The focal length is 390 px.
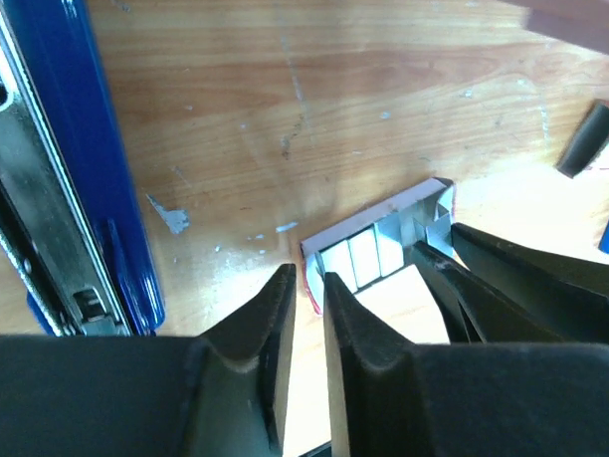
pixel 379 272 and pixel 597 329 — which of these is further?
pixel 379 272

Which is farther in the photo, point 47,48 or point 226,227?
point 226,227

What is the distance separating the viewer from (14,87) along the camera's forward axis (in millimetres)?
65

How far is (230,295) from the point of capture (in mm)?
155

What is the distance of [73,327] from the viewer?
0.100m

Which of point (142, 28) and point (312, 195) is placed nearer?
point (142, 28)

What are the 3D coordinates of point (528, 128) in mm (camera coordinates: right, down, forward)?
(107, -47, 182)

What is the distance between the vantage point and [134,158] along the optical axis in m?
0.108

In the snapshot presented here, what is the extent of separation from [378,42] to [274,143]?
0.046 m

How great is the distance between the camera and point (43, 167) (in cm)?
7.3

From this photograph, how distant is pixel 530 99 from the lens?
0.170 meters

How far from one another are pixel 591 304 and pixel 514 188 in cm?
11.5

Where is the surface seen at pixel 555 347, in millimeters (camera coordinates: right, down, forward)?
(23, 11, 34)

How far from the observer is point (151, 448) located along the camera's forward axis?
31mm

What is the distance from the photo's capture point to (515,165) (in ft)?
0.639

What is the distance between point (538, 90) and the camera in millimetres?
169

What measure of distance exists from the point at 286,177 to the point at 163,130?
44 mm

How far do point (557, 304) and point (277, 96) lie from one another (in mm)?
109

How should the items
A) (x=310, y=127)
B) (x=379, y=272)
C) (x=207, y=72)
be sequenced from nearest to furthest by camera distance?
(x=207, y=72)
(x=310, y=127)
(x=379, y=272)

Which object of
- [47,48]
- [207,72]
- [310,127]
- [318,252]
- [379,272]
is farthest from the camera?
[379,272]

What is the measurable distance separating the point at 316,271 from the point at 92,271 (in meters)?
0.088

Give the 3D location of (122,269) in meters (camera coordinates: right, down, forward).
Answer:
(-0.046, 0.010, 0.098)
